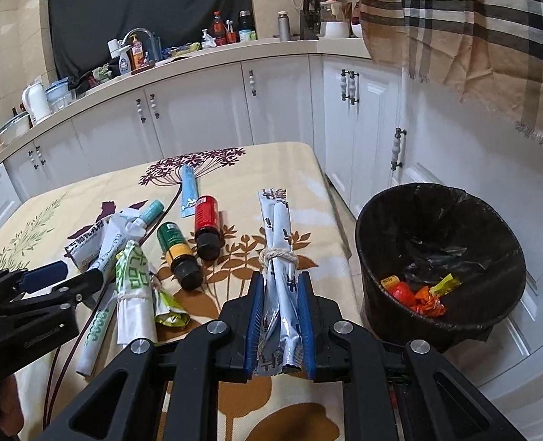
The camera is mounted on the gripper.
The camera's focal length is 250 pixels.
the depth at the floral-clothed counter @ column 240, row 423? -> Somewhere near 4.2 inches.
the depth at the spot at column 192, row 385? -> Somewhere near 2.0 inches.
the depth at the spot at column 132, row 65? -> Somewhere near 48.5 inches.
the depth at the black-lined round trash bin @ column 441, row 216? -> Somewhere near 14.8 inches.
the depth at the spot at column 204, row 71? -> Somewhere near 35.2 inches.
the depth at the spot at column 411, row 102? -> Somewhere near 18.6 inches.
